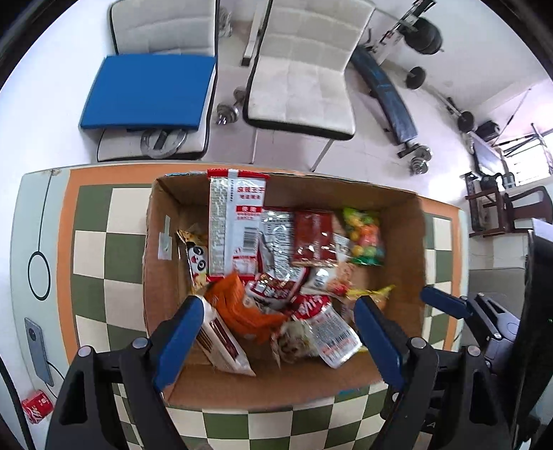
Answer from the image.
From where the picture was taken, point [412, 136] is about 1211 mm away.
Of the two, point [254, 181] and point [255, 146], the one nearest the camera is point [254, 181].
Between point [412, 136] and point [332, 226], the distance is 1397 mm.
